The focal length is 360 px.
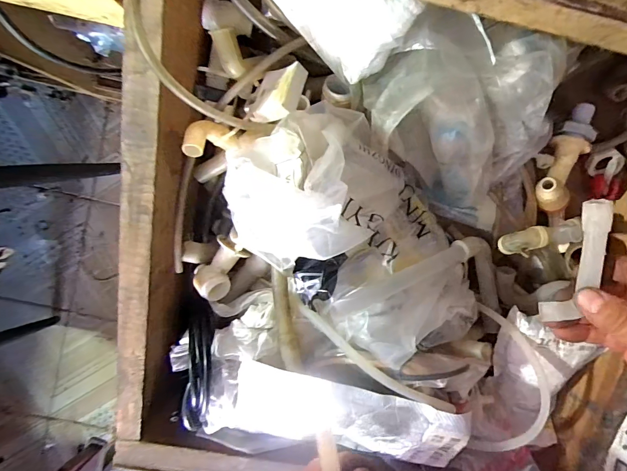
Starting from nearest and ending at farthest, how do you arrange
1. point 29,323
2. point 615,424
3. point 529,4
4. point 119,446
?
point 529,4 → point 615,424 → point 119,446 → point 29,323

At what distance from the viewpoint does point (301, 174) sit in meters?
0.239

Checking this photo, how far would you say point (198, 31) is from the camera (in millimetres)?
278

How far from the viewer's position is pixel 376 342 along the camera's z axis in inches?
10.68

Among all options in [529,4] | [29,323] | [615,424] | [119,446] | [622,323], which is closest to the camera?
[529,4]

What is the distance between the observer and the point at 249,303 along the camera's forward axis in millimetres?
328

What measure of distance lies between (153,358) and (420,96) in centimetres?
29.5

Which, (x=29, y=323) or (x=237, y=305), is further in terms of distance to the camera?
(x=29, y=323)

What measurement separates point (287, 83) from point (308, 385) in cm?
22.8

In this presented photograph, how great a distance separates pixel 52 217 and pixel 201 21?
980mm

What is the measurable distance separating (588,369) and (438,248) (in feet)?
0.570

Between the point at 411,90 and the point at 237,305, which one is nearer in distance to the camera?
the point at 411,90

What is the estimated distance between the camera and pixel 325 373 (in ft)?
1.022

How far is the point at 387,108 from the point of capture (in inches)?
9.32

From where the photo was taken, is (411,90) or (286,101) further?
(286,101)

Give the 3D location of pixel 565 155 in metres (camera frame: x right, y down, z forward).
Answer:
(0.198, -0.063, 0.265)

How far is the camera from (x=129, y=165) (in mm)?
263

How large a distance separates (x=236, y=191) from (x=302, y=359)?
154 millimetres

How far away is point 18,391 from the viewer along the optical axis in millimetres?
1002

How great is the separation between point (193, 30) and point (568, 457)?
1.571 feet

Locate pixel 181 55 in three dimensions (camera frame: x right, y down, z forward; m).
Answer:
(-0.091, -0.127, 0.266)

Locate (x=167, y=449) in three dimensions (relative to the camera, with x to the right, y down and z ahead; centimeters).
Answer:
(-12.8, 19.0, 33.6)

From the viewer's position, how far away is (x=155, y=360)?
0.324m
